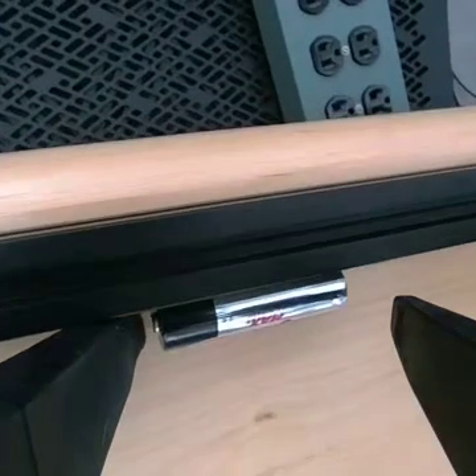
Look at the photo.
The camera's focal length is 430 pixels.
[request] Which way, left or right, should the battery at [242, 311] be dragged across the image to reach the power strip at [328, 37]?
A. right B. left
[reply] A
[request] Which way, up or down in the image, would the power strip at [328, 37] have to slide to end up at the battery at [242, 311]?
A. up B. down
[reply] B
